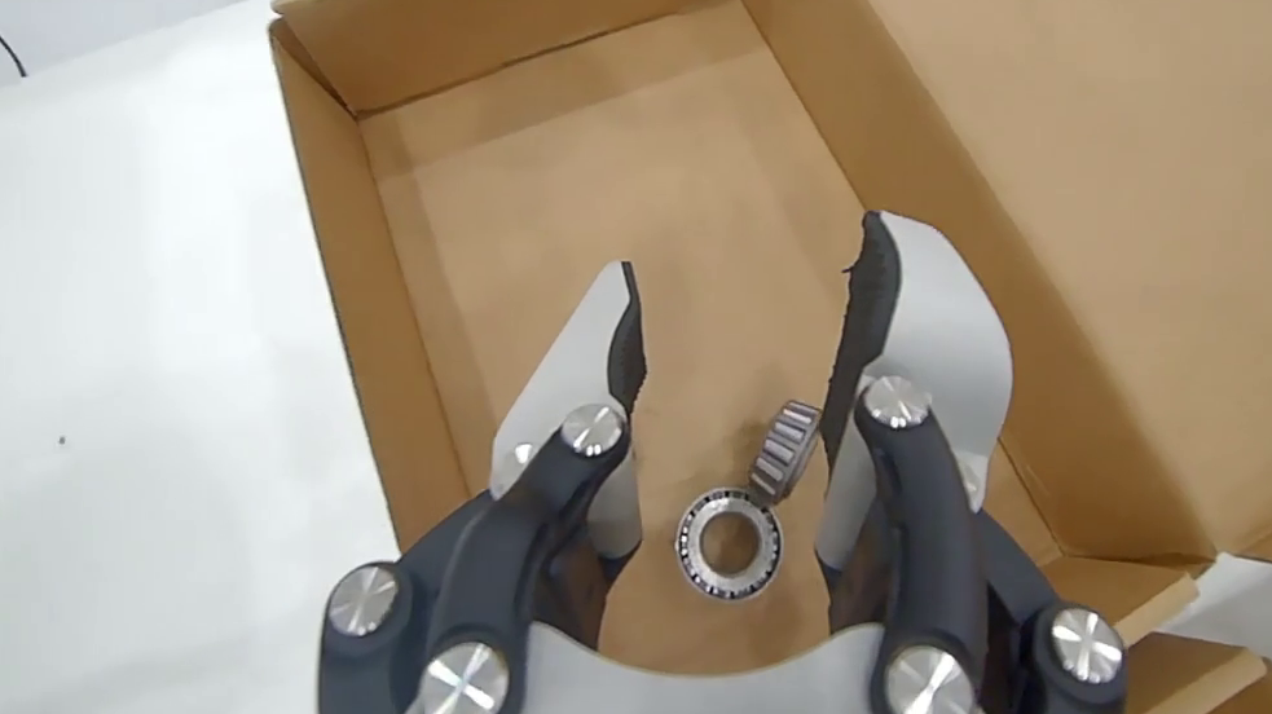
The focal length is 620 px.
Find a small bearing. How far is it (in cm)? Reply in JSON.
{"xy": [725, 503], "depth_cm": 21.9}
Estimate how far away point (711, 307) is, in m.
0.258
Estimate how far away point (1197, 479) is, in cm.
17.8
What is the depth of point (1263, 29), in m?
0.204
